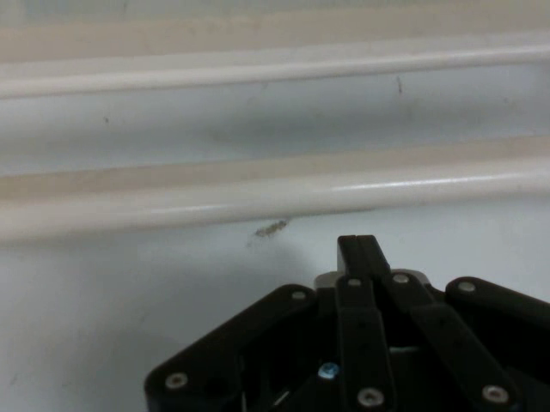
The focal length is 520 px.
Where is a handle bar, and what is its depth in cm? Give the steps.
Location: (275, 200)
Edge pixels: (272, 160), (276, 216)
Apparent size = √((276 - 272)² + (216 - 160)²) = 56 px
True size ≈ 1.6 cm
Distance from the camera = focal length · true size / apparent size = 520 · 1.6 / 56 = 14.9 cm
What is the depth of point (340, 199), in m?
0.143
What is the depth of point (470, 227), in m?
0.268
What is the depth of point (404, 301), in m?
0.135
